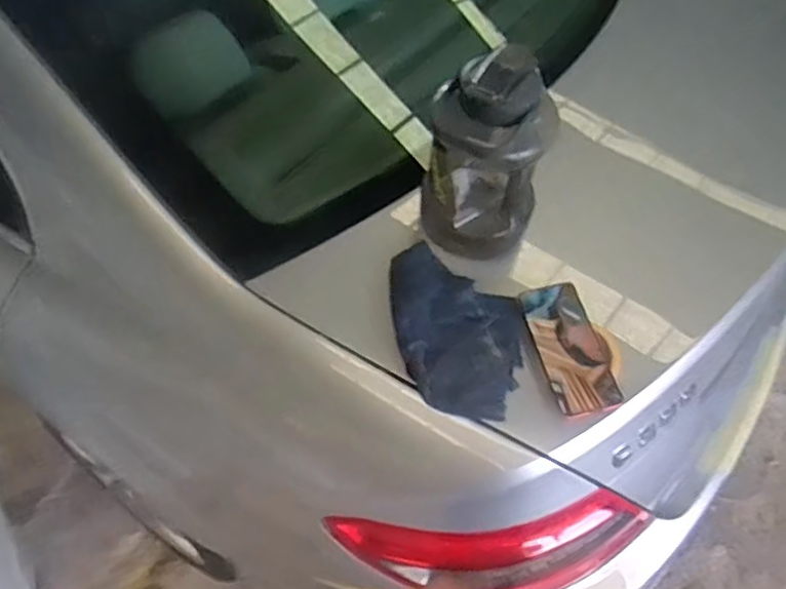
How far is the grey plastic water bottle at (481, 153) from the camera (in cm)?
72.4
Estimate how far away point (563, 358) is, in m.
0.71
